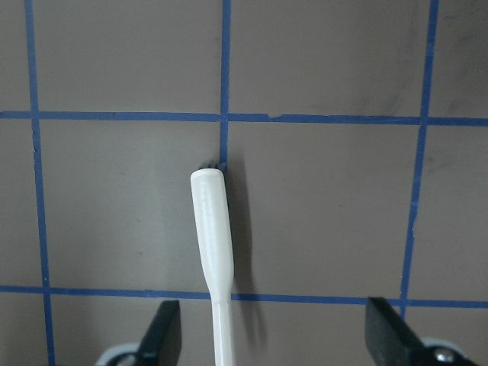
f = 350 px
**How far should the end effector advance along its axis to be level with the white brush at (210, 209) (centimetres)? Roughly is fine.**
24

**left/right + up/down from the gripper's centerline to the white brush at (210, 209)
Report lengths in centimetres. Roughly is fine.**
5 left and 1 up

